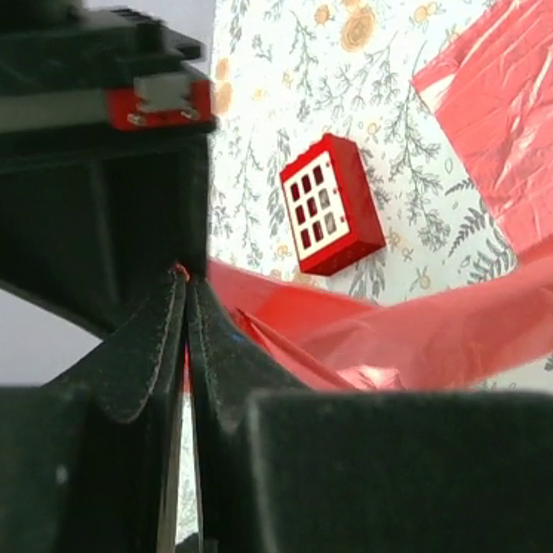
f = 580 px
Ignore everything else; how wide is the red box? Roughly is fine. 7 cm.
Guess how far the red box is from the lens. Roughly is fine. 45 cm.
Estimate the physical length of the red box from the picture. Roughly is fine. 10 cm.
